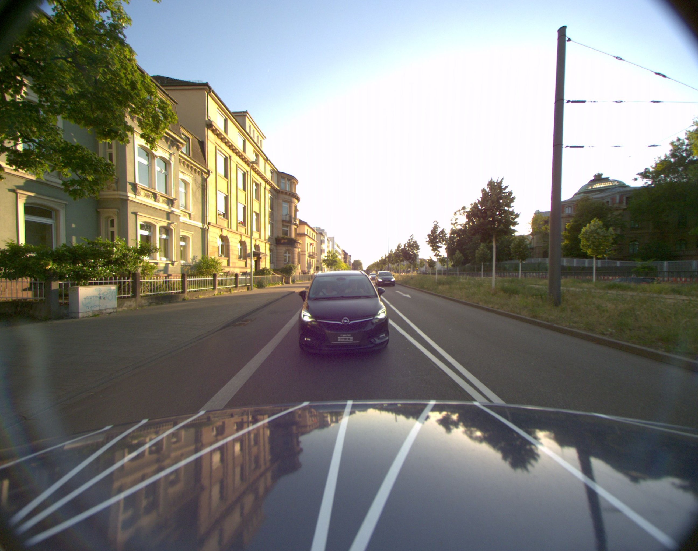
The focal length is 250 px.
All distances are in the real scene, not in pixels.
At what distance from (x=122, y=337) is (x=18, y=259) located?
14.3ft

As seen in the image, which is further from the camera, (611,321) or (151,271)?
(151,271)

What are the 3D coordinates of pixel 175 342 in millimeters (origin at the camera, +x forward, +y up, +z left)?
(6064, -1590, 4335)

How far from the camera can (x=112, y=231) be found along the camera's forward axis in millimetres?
11792

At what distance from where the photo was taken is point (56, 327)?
691cm

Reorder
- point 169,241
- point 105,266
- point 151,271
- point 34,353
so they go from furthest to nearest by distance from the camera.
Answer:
point 169,241 → point 151,271 → point 105,266 → point 34,353

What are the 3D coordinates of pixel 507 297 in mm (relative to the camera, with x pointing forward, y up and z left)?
(11317, -889, -7244)

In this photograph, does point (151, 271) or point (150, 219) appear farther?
point (150, 219)

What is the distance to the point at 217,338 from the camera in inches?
266

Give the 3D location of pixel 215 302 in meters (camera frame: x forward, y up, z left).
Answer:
(12.80, -1.24, 7.03)

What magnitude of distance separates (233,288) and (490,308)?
52.7 feet

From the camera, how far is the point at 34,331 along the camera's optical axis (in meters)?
6.38

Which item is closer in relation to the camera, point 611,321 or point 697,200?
point 611,321

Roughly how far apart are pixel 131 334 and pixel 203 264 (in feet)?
46.4

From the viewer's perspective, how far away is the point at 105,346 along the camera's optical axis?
553cm

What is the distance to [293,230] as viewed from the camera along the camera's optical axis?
125ft

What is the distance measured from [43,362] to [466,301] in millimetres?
13047

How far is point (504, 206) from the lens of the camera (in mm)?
11799

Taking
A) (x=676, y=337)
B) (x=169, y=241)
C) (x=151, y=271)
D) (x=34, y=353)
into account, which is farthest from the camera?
(x=169, y=241)

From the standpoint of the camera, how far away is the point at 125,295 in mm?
10872

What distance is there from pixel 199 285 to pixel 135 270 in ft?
16.2

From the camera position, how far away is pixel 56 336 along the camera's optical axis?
604cm

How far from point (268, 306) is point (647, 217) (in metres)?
83.9
